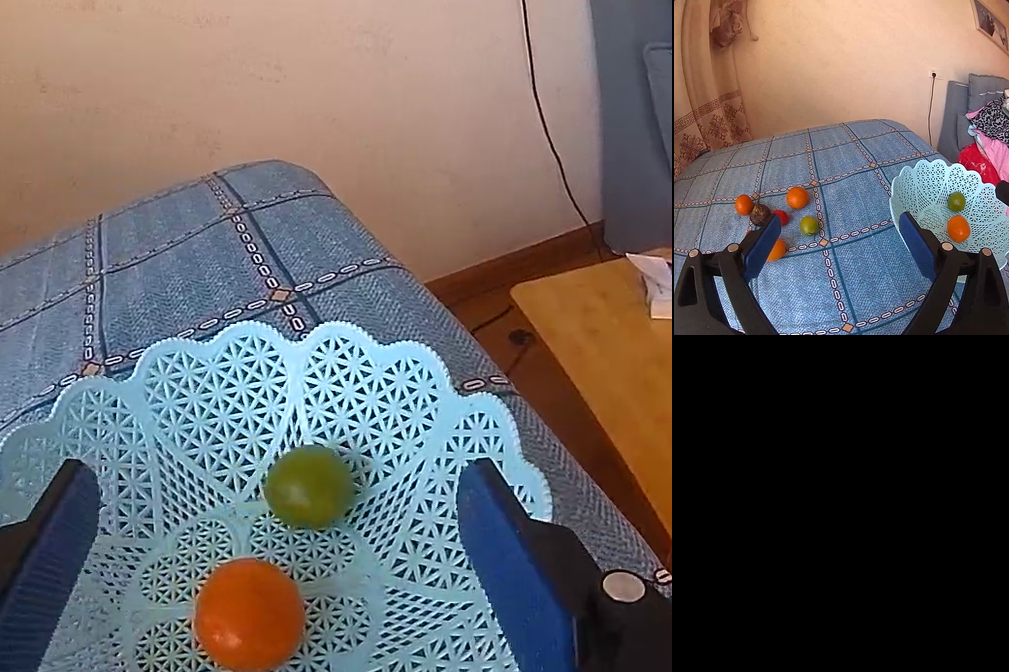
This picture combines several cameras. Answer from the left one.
* **the green tomato near x=306, y=485 - width:** 34 millimeters
* **which farther the orange fruit near x=248, y=614 vs the green tomato near x=306, y=485:** the green tomato
